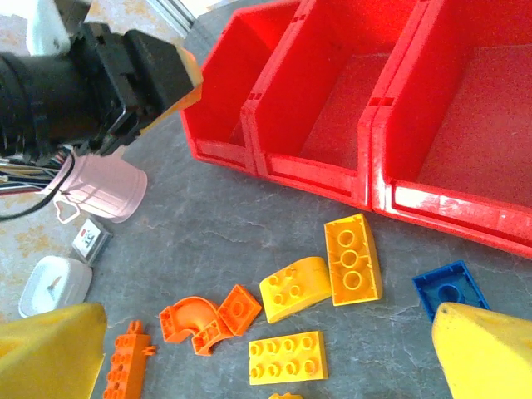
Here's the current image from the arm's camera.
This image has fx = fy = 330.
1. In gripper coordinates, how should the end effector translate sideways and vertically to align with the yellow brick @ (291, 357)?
It's 1.6 cm to the right and 14.3 cm down.
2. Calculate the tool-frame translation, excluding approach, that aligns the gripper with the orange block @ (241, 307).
To line the gripper up with the orange block @ (241, 307) in its own frame, it should move 2.5 cm to the left and 14.2 cm down.
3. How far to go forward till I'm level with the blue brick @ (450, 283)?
Approx. 9.2 cm.
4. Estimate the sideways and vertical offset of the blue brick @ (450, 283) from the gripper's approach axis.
The alignment correction needed for the blue brick @ (450, 283) in the end effector's frame is 11.4 cm to the right and 6.6 cm down.
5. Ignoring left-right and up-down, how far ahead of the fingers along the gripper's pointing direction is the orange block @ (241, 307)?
Roughly 14.7 cm ahead of the tips.
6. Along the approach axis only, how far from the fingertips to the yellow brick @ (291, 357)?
Approx. 9.7 cm.
